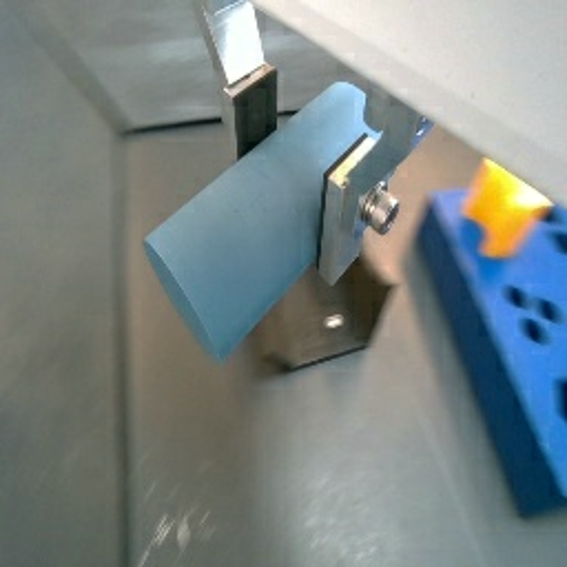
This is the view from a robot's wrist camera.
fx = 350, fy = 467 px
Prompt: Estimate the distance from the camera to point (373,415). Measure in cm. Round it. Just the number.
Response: 30

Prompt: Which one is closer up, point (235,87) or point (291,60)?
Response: point (235,87)

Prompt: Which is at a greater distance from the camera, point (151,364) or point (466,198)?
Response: point (466,198)

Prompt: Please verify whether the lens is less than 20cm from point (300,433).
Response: no

